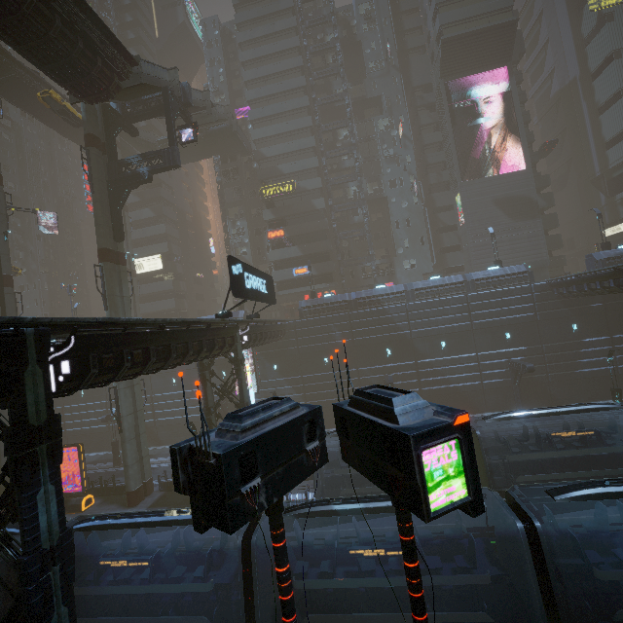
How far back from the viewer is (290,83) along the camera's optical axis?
1763 inches

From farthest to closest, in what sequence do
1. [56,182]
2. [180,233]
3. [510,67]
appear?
[56,182] → [180,233] → [510,67]

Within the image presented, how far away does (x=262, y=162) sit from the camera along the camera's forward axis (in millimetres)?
45469

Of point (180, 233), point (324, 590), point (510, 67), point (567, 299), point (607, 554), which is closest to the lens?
point (607, 554)

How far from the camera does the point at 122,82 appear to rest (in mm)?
21016

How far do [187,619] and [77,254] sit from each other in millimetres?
74056

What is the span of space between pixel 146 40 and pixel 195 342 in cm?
6376

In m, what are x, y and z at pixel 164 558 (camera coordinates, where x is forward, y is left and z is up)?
(10.41, 4.90, -8.25)

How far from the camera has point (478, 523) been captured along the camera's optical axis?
1468 centimetres

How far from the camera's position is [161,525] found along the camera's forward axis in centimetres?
1095

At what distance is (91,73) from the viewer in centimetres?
1873

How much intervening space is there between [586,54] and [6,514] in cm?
8520

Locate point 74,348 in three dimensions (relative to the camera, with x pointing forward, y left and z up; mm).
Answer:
(8680, 6605, -1044)

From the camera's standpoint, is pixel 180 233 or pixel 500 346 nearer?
pixel 500 346

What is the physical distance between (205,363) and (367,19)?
5548cm

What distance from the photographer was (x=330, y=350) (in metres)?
33.5

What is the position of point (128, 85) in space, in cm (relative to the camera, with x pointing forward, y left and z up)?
(2094, 1227, 1521)

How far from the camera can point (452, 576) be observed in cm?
873

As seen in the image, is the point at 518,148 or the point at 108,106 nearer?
the point at 108,106

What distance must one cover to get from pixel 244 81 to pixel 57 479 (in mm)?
53856

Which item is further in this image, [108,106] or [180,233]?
[180,233]

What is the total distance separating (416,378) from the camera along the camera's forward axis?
31906 millimetres

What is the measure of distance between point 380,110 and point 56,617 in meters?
57.3
